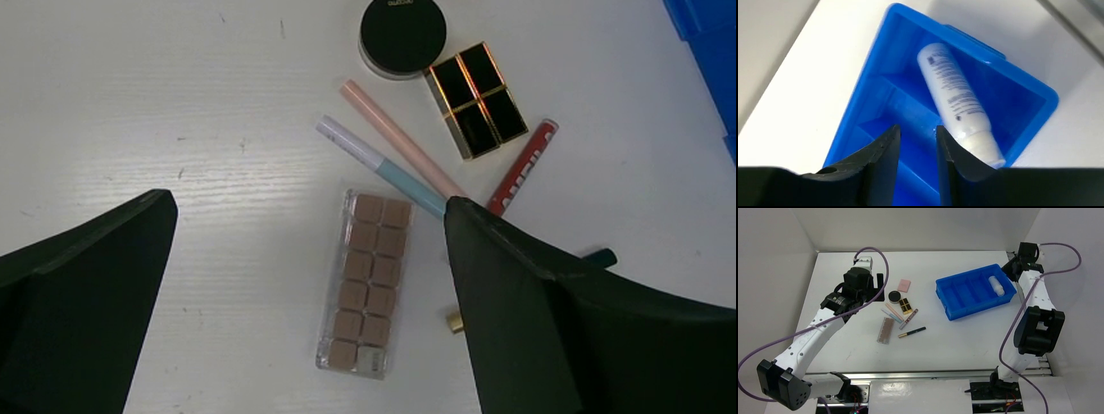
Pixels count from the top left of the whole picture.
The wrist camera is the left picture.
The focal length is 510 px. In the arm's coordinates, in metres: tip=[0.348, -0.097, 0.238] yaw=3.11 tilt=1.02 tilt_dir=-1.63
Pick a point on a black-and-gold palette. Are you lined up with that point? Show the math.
Black-and-gold palette: pixel (478, 98)
Spot straight below the gripper: (308, 212)
Offset right in the image ≈ 0.122 m
Offset up in the image ≈ 0.082 m
Image right, in the arm's axes = (cos(yaw), sin(yaw)) = (cos(3.11), sin(3.11)) = (-1.000, 0.032)
Image up, in the arm's axes = (-sin(yaw), cos(yaw)) = (-0.032, -1.000)
Move = offset right × image right + offset up × image up = 0.122 × (-1.000, 0.032) + 0.082 × (-0.032, -1.000) = (-0.125, -0.078) m
New position = tip + move = (0.348, -0.097) + (-0.125, -0.078) = (0.223, -0.175) m
Length of the move = √((-0.125)² + (-0.078)²) = 0.147 m
Lined up (within 0.02 m)? 0.147 ≥ 0.02, so no
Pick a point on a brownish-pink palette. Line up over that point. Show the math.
Brownish-pink palette: pixel (366, 281)
Spot straight below the gripper: (308, 212)
Offset right in the image ≈ 0.042 m
Offset up in the image ≈ -0.049 m
Image right, in the arm's axes = (cos(yaw), sin(yaw)) = (cos(3.11), sin(3.11)) = (-1.000, 0.032)
Image up, in the arm's axes = (-sin(yaw), cos(yaw)) = (-0.032, -1.000)
Move = offset right × image right + offset up × image up = 0.042 × (-1.000, 0.032) + (-0.049) × (-0.032, -1.000) = (-0.040, 0.050) m
New position = tip + move = (0.348, -0.097) + (-0.040, 0.050) = (0.308, -0.047) m
Length of the move = √((-0.040)² + 0.050²) = 0.064 m
Already lined up (within 0.02 m)? 0.064 ≥ 0.02, so no
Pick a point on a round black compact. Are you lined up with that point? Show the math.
Round black compact: pixel (403, 33)
Spot straight below the gripper: (308, 212)
Offset right in the image ≈ 0.066 m
Offset up in the image ≈ 0.127 m
Image right, in the arm's axes = (cos(yaw), sin(yaw)) = (cos(3.11), sin(3.11)) = (-1.000, 0.032)
Image up, in the arm's axes = (-sin(yaw), cos(yaw)) = (-0.032, -1.000)
Move = offset right × image right + offset up × image up = 0.066 × (-1.000, 0.032) + 0.127 × (-0.032, -1.000) = (-0.070, -0.125) m
New position = tip + move = (0.348, -0.097) + (-0.070, -0.125) = (0.278, -0.222) m
Length of the move = √((-0.070)² + (-0.125)²) = 0.143 m
Lined up (within 0.02 m)? 0.143 ≥ 0.02, so no
